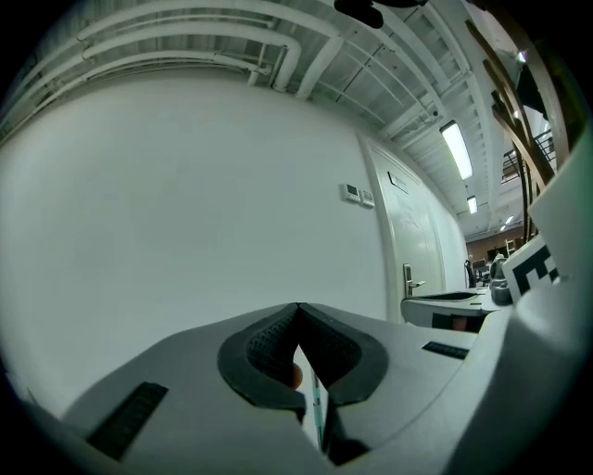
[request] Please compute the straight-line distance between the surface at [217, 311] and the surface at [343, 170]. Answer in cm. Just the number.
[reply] 82.5
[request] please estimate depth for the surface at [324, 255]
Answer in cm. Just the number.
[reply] 51.3
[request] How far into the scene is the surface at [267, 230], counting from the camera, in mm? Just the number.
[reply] 446
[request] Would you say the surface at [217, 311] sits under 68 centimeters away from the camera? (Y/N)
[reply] Y
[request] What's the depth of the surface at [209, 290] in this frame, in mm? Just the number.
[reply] 336
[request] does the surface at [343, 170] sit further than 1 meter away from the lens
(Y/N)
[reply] N
